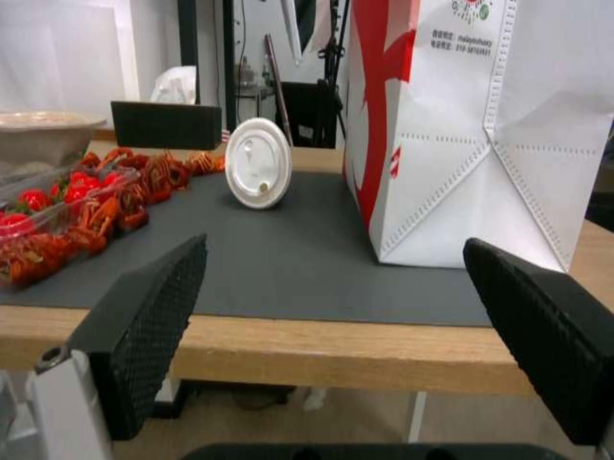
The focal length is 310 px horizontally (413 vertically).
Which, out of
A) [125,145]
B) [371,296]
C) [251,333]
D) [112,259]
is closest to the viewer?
[251,333]

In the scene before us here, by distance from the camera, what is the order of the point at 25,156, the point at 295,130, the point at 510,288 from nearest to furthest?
the point at 510,288 < the point at 25,156 < the point at 295,130

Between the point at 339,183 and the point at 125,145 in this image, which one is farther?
the point at 125,145

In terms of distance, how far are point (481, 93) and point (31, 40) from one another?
3.365 feet

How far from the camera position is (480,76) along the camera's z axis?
0.268 metres

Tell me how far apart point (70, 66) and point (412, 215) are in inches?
34.79

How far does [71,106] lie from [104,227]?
65.3 cm

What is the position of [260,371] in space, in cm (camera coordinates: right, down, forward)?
(-3.3, 7.2, 21.3)

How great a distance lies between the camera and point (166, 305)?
90 millimetres

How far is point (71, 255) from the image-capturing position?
297 mm

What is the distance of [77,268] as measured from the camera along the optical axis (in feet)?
0.959

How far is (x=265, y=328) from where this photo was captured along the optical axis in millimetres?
230

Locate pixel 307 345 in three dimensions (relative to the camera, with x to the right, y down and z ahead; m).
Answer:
(-0.001, 0.059, 0.215)

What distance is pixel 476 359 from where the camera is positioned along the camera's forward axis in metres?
0.207

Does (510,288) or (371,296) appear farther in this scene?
(371,296)

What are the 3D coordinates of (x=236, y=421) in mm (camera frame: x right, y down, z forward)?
(-252, 504, 1089)

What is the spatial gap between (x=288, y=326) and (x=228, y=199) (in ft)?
0.886

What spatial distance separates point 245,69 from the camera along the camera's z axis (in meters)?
2.005

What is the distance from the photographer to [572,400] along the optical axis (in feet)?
0.247

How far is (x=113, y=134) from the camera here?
31.23 inches

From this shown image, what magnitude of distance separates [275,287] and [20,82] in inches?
37.65

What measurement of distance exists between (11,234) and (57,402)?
28.3 cm

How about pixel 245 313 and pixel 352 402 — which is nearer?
pixel 245 313
